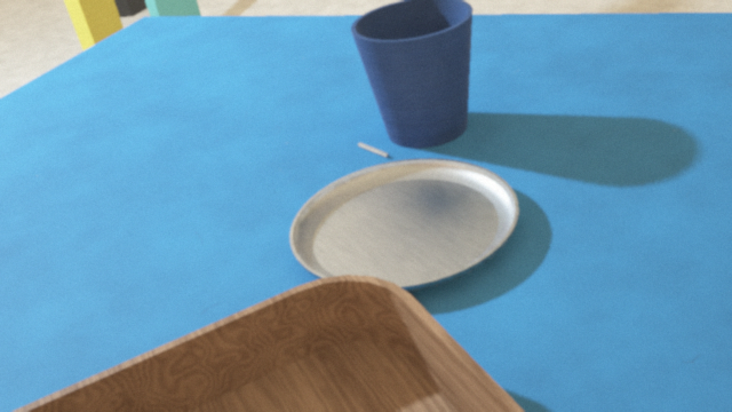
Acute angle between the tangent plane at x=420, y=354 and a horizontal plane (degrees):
90
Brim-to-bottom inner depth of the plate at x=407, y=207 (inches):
0.3
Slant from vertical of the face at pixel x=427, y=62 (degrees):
8
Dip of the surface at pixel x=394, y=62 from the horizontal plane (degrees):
82
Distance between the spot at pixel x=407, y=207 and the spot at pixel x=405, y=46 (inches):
4.0
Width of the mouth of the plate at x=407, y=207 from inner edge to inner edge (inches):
5.0
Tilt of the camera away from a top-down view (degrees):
59
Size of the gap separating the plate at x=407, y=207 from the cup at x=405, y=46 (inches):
1.3
